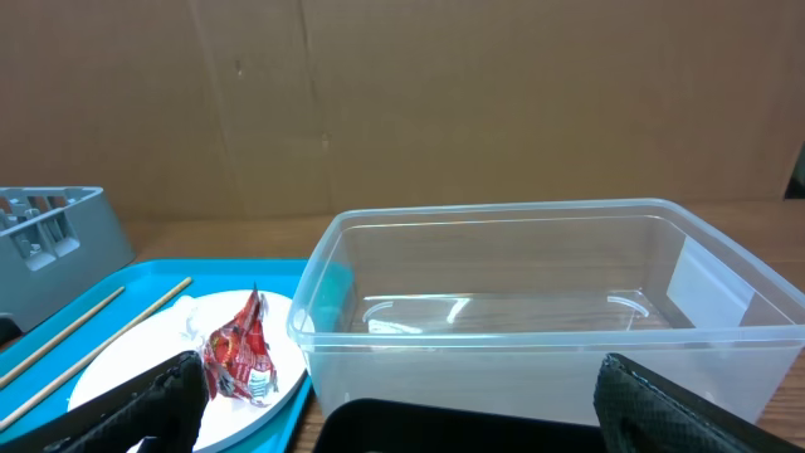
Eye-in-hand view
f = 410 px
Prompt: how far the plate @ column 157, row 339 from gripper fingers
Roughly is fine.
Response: 37 centimeters.

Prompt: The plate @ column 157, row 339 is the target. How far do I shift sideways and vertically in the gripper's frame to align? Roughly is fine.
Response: Left: 23 centimeters, down: 18 centimeters.

